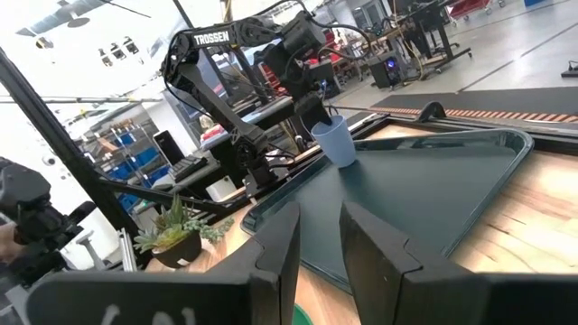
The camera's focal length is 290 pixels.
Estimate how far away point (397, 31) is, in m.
3.919
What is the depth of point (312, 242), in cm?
46.8
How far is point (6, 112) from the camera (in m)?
2.750
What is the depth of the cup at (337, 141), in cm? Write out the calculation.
Actual size ≈ 7.2 cm
Endpoints: (321, 149), (351, 135)
Size in the image = √((351 - 321)² + (149 - 135)²) = 33 px
Distance from the camera = focal length · actual size / size in the image = 290 · 7.2 / 33 = 63.3 cm
